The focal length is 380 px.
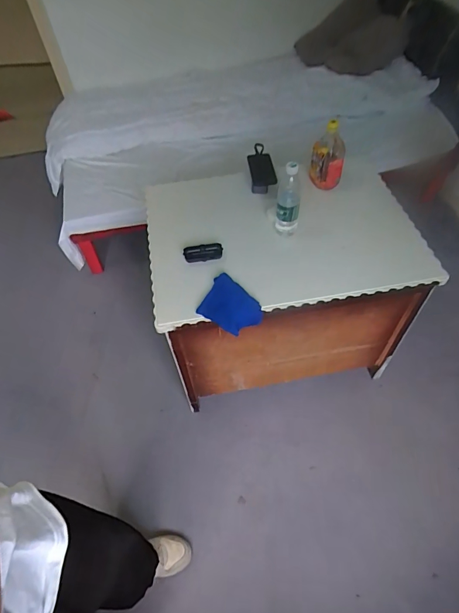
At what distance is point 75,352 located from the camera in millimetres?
1633

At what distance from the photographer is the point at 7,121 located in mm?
2354

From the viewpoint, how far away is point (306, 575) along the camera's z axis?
1.163m

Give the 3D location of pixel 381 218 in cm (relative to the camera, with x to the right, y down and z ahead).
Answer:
(43.6, -25.3, 109.7)

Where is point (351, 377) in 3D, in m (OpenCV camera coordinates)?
(0.465, 0.268, 1.454)

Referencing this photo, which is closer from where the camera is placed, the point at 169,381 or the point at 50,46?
the point at 169,381

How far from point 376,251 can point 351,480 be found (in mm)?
762

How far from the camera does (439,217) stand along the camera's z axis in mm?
1748

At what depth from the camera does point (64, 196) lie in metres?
1.758

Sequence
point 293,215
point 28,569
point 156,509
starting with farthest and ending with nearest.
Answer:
point 156,509, point 293,215, point 28,569

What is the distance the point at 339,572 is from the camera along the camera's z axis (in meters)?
1.151

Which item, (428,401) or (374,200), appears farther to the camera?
(428,401)

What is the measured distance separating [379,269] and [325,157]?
0.380m

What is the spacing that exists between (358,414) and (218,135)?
1321 millimetres

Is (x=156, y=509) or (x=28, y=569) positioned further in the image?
(x=156, y=509)

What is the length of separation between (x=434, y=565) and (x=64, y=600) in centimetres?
106.4

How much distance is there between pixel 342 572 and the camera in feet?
3.775

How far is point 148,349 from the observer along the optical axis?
155.7 cm

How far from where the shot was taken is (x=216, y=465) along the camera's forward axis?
136.1cm

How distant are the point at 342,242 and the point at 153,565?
1.068 m

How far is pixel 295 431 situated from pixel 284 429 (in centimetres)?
3.9

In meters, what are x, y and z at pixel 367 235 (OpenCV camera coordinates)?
(0.392, -0.200, 1.083)

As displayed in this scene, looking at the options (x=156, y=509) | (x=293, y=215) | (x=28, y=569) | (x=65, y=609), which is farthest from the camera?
(x=156, y=509)
